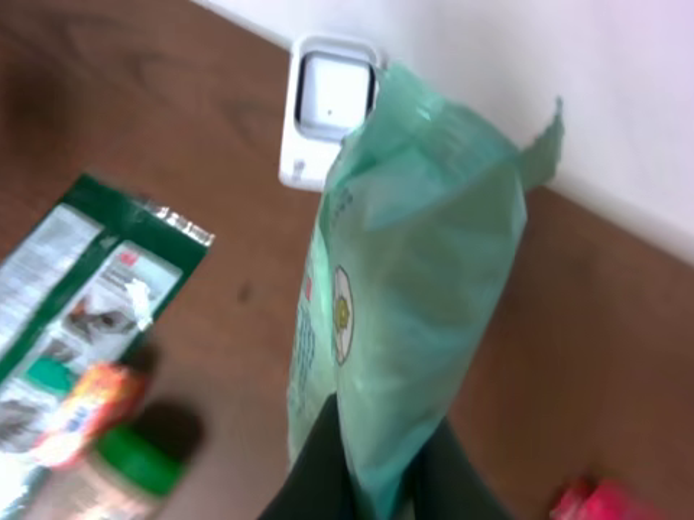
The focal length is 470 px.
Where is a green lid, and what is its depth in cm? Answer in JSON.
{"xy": [133, 457], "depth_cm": 34.6}
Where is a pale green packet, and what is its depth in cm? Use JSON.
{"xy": [428, 267], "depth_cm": 7.1}
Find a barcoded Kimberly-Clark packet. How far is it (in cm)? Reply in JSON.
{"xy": [55, 317], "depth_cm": 39.0}
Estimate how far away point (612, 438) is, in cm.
48.9
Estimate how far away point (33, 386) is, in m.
0.372
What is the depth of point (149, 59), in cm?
49.2
